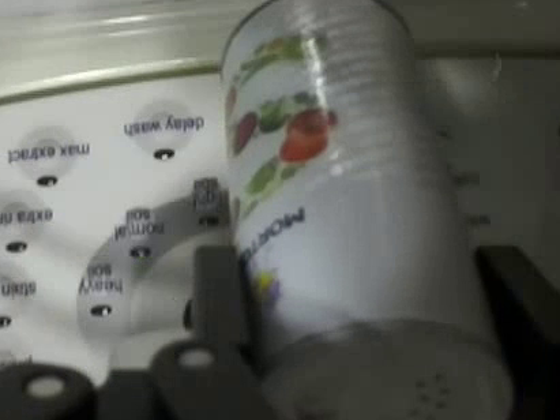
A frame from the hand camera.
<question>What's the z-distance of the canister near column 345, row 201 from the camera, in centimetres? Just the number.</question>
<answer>16.0</answer>
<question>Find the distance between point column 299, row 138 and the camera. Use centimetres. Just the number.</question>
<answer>17.3</answer>
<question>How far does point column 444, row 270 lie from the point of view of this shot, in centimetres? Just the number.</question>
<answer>15.6</answer>
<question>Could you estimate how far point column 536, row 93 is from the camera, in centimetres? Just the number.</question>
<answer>29.3</answer>
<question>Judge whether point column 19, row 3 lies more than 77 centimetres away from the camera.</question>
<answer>no</answer>
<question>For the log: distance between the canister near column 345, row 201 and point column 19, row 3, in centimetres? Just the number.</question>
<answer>18.7</answer>
